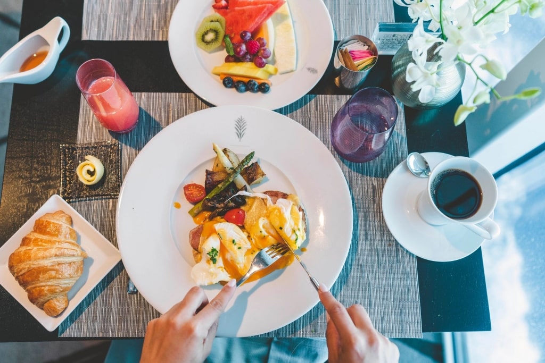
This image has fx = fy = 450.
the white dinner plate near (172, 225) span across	12 inches
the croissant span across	3 inches
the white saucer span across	5 inches
